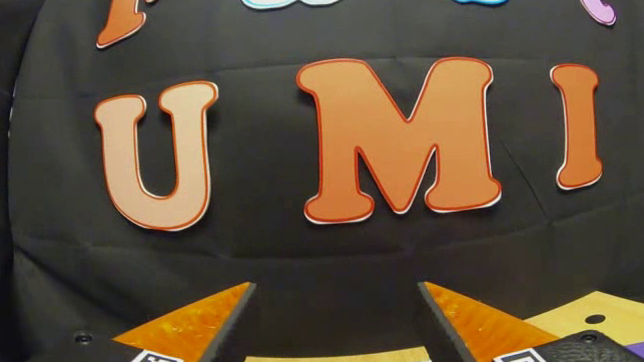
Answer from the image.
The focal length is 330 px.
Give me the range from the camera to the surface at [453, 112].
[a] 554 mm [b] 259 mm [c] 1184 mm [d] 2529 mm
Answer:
a
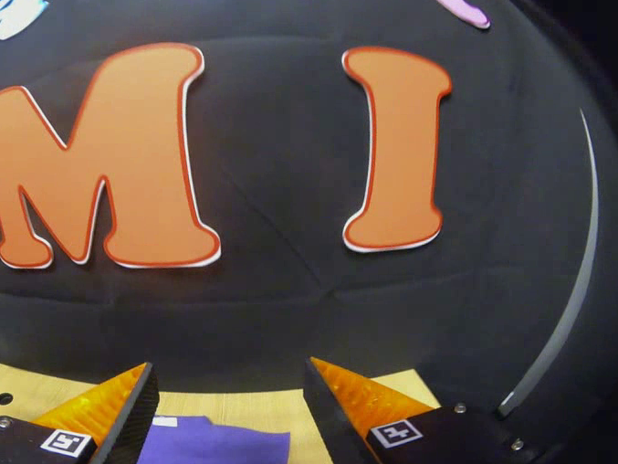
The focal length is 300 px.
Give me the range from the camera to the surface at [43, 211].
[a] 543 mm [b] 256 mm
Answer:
b
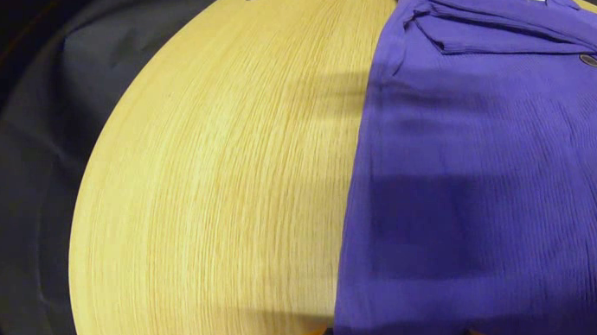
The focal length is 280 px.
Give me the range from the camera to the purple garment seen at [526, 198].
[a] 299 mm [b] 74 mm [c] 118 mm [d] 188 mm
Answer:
c
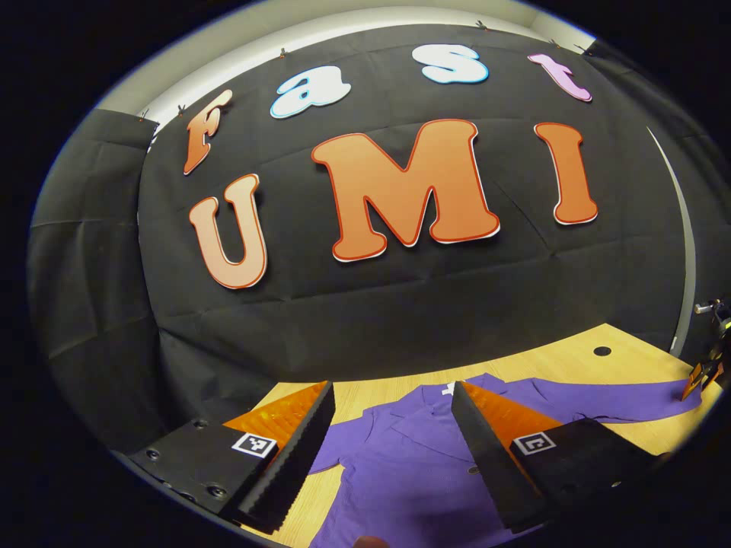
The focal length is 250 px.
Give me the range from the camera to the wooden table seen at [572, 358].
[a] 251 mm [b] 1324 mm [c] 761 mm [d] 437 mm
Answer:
d
